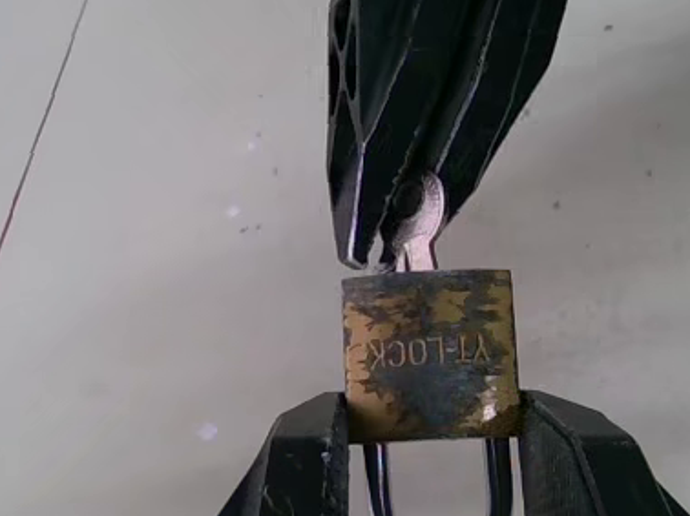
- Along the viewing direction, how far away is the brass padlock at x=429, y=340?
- 9.6 cm
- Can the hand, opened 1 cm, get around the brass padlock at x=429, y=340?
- No
